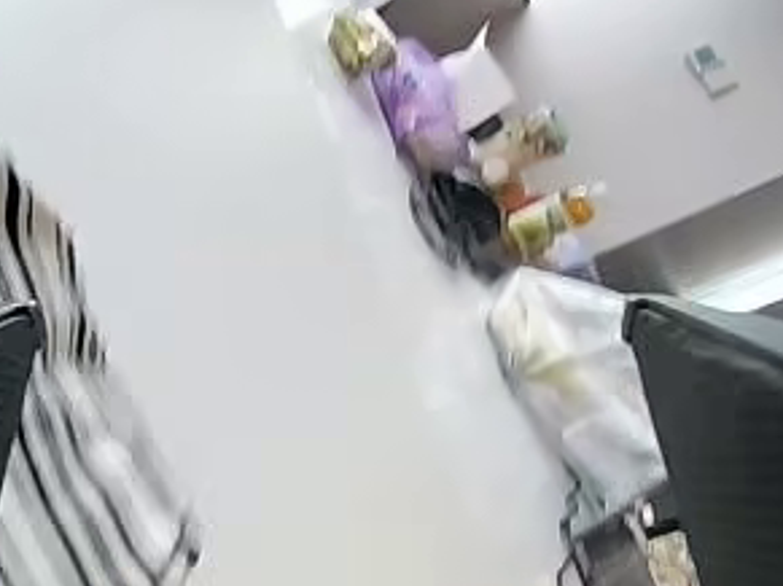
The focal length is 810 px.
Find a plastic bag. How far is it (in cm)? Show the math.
Pixel: (571, 369)
Opposite edges: (546, 271), (601, 504)
Span in pixels = √((601 - 546)² + (504 - 271)²) = 239 px
Physical span ≈ 24.4 cm
Depth = focal length × physical span / span in pixels = 810 × 24.4 / 239 = 82.7 cm
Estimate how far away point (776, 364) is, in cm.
7.1
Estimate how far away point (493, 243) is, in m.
0.984
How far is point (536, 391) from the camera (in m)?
0.845
